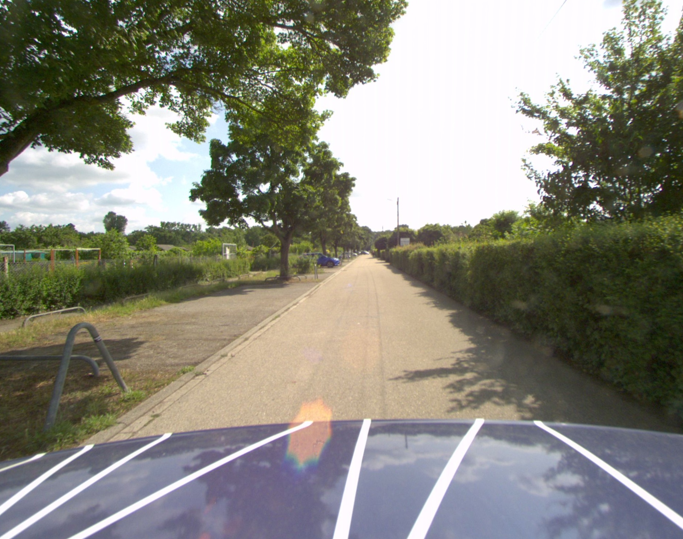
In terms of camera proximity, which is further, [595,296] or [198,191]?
[198,191]

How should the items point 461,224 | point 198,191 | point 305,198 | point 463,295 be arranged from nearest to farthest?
point 463,295
point 305,198
point 198,191
point 461,224

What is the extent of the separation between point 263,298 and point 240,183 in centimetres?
611

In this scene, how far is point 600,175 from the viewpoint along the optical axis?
4.76 m

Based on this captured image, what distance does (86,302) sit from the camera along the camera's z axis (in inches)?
456

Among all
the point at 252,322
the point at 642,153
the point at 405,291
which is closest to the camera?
the point at 642,153

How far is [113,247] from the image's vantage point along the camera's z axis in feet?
111

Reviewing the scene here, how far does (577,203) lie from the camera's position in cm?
519

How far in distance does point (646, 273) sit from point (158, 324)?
929 cm

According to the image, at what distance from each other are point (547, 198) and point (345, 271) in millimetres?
21883

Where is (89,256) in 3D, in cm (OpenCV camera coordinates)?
(-2337, -126, 3322)

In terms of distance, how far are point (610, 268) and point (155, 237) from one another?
59.2 metres

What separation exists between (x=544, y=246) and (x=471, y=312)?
3900 mm

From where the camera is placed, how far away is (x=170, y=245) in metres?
58.0

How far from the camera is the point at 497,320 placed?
269 inches

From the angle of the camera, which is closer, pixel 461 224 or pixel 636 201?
pixel 636 201

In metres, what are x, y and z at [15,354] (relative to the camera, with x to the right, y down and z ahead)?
(-5.69, 1.48, 6.43)

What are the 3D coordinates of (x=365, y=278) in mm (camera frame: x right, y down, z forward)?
(1476, 525, 19676)

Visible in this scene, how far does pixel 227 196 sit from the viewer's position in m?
15.2

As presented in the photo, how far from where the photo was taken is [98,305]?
473 inches

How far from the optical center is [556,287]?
170 inches

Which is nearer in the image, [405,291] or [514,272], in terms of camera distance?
[514,272]

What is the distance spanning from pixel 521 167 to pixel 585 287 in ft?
10.0
